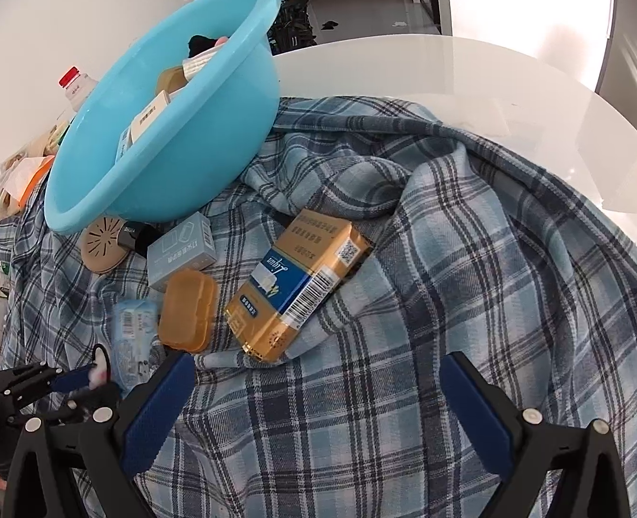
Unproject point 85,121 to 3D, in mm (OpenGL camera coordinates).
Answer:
(-287, 174, -246)

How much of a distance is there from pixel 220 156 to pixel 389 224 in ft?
0.449

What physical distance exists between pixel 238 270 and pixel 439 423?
16.9cm

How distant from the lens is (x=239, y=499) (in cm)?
12.2

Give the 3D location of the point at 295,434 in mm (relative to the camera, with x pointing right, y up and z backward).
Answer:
(-14, -104, -151)

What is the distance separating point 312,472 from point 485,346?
12.0cm

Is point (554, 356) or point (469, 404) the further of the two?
point (554, 356)

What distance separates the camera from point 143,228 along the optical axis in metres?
0.236

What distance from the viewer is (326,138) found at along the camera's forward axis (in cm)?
23.7

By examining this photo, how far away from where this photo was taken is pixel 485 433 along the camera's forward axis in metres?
0.065

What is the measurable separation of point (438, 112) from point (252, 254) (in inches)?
8.28

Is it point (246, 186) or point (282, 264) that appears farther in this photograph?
point (246, 186)

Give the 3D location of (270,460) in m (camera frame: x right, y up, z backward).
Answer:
(-0.029, -0.123, -0.147)

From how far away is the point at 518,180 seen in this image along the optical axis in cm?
15.9

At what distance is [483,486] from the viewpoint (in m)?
0.102

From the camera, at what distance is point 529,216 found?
15.2cm

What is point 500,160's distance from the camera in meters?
0.146

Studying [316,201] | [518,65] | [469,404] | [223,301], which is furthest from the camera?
[518,65]

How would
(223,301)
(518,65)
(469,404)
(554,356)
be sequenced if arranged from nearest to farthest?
(469,404) < (554,356) < (223,301) < (518,65)

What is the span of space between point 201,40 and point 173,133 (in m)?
0.222

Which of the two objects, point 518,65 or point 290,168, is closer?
point 290,168

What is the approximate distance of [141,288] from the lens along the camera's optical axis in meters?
0.237

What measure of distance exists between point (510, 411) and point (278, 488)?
146 millimetres
